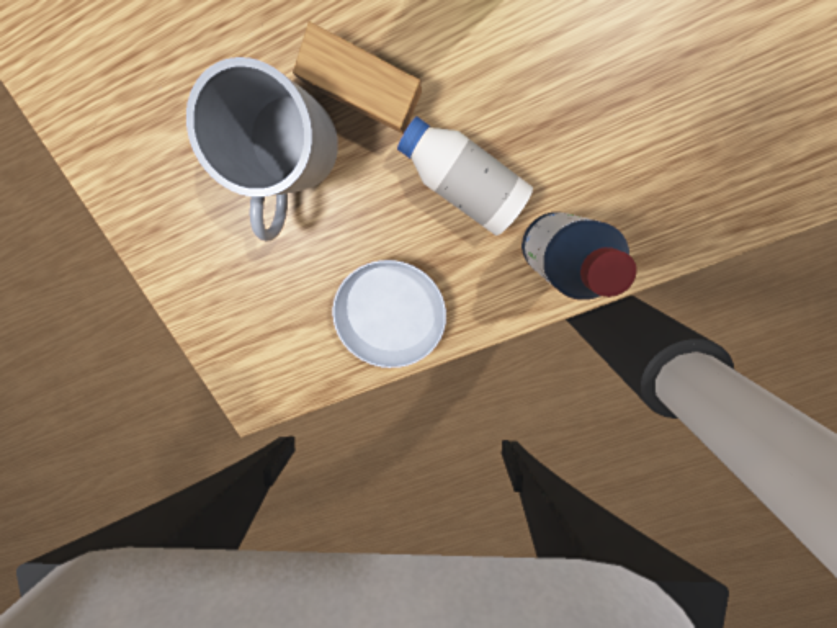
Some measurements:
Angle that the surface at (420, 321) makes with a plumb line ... 90 deg
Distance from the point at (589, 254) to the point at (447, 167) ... 13 centimetres
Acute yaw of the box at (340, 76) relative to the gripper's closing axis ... 25 deg
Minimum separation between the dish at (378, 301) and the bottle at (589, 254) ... 9 centimetres
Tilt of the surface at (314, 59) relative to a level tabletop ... 0 deg
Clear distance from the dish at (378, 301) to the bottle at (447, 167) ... 6 centimetres
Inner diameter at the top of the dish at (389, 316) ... 11 centimetres
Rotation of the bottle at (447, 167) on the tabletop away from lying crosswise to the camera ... 34 deg
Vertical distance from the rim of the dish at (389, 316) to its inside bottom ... 2 centimetres
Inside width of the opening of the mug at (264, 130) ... 8 centimetres
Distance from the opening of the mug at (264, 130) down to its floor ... 8 centimetres
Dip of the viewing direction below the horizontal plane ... 71 deg
